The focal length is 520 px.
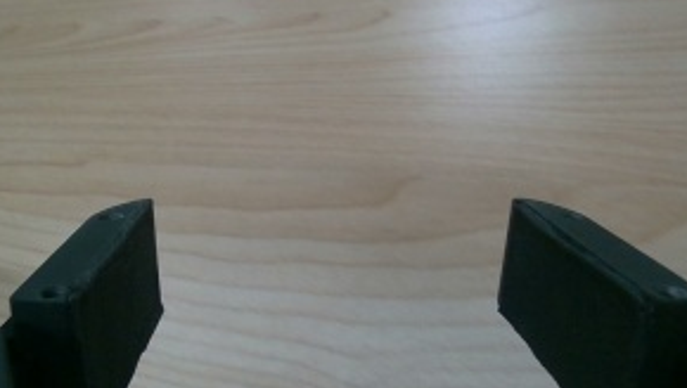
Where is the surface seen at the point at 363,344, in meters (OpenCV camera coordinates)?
(0.006, 0.045, 0.154)

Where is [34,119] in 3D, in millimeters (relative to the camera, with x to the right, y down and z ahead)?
(-145, -35, 228)

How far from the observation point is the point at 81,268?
7.0 cm

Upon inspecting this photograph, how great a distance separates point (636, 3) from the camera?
0.751 feet

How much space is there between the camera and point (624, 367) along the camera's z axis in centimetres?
7.3

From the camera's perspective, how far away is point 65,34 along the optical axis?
10.44 inches

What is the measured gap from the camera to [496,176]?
0.605ft

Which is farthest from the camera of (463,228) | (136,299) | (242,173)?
(242,173)

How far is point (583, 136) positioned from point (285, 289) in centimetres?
11.8

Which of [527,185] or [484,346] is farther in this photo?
[527,185]

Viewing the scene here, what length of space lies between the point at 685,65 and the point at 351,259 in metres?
0.15

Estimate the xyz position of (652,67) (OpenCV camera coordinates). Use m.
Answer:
(0.115, -0.048, 0.207)

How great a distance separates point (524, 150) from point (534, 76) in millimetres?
38

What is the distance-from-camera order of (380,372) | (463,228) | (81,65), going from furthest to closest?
(81,65), (463,228), (380,372)

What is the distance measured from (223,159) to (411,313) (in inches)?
3.71

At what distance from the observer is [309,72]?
0.741 ft

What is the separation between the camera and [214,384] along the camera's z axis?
15.0cm

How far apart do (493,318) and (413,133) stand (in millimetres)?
76

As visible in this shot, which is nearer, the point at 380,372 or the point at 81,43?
the point at 380,372

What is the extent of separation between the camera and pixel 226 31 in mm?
249

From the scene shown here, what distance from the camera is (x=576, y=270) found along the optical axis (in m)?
0.08

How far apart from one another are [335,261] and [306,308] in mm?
19

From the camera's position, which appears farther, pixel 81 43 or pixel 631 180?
pixel 81 43
